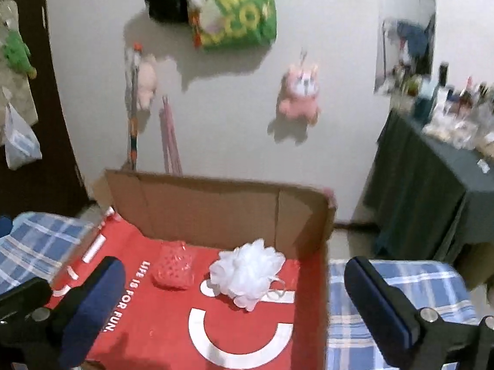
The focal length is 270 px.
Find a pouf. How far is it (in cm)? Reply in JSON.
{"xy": [248, 272], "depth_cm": 32.1}
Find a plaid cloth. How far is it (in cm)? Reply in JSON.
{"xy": [354, 344], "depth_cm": 27.0}
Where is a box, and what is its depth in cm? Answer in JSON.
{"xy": [211, 211], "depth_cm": 39.2}
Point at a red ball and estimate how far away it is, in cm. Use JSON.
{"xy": [174, 267], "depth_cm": 34.2}
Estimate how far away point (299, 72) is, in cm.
101.4
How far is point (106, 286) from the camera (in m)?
0.09
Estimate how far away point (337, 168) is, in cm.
126.2
